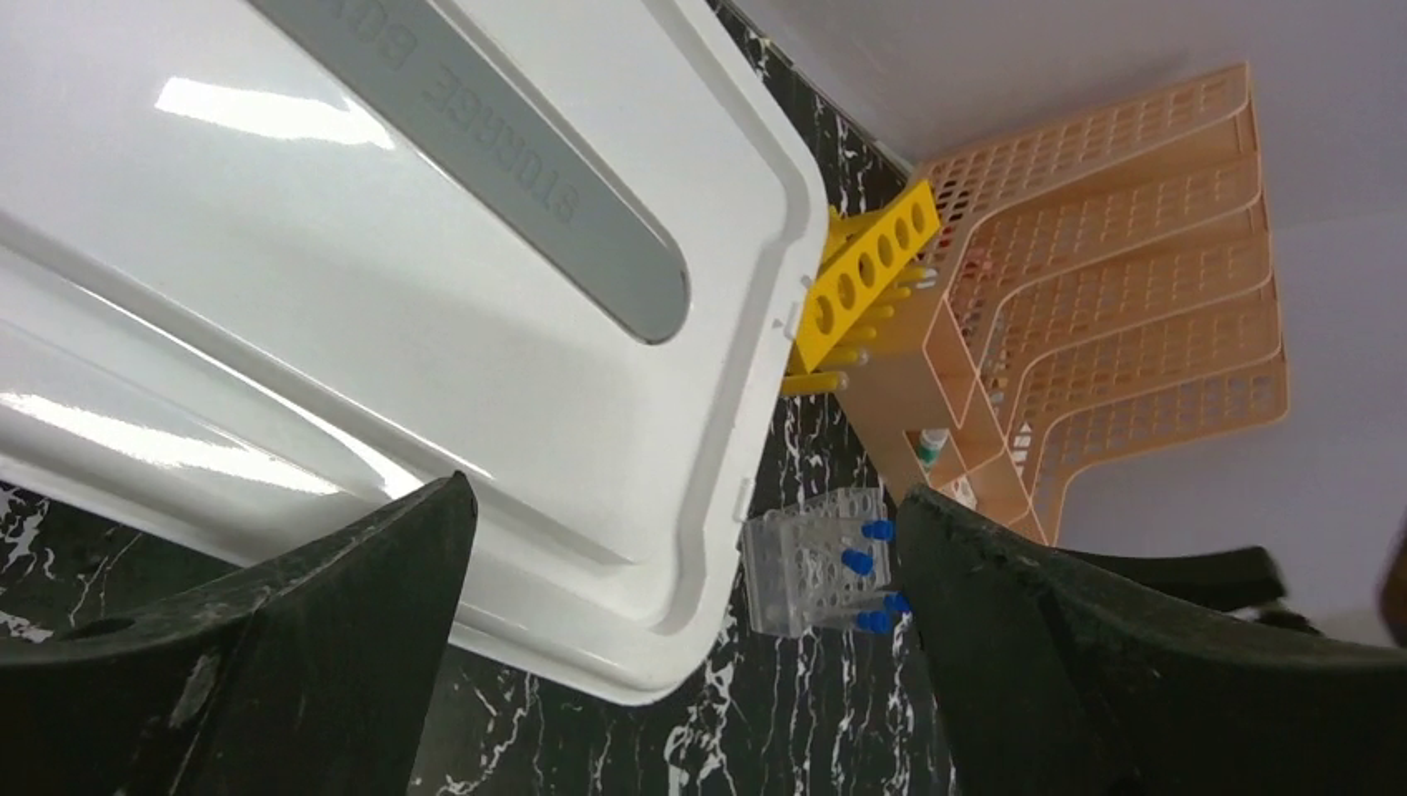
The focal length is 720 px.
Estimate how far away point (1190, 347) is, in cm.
67.1
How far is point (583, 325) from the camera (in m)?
0.184
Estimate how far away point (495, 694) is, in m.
0.332
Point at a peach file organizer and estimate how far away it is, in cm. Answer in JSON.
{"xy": [1129, 299], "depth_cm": 66.1}
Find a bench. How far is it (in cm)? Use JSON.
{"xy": [832, 730], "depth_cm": 54.3}
